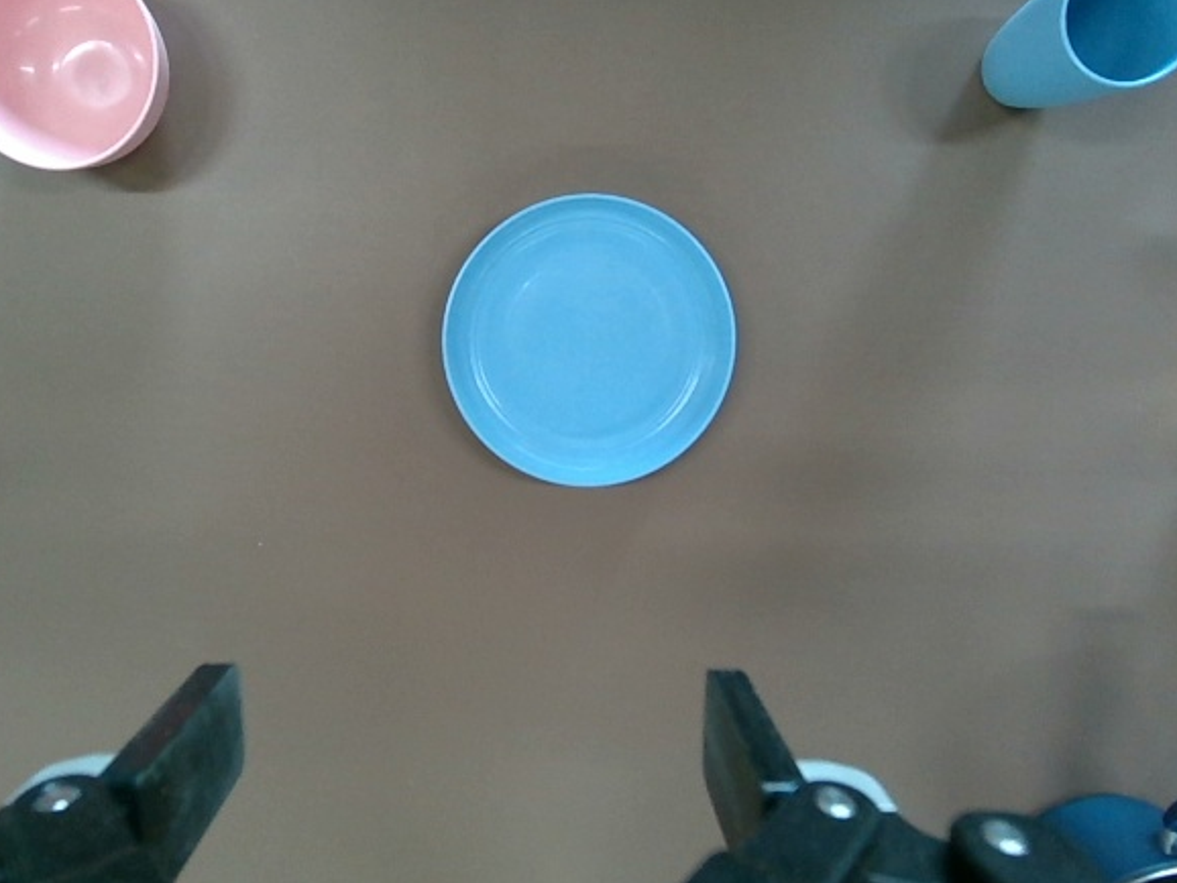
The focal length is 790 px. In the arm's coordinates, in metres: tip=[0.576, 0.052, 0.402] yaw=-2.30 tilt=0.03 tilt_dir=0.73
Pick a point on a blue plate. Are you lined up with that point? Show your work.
Blue plate: at (591, 338)
Going straight down, the gripper lands at: (530, 423)
Error right in the image ≈ 0.043 m
Error up in the image ≈ 0.060 m
Image right, in the arm's axes = (cos(yaw), sin(yaw)) = (cos(-2.30), sin(-2.30)) = (-0.666, -0.746)
Image up, in the arm's axes = (-sin(yaw), cos(yaw)) = (0.746, -0.666)
Move = error right · image right + error up · image up = 0.043 · (-0.666, -0.746) + 0.060 · (0.746, -0.666) = (0.016, -0.072) m
Goal = tip + move = (0.576, 0.052) + (0.016, -0.072) = (0.592, -0.020) m
Length of the move = √(0.016² + (-0.072)²) = 0.074 m
Lined up (within 0.02 m)? 0.074 ≥ 0.02, so no
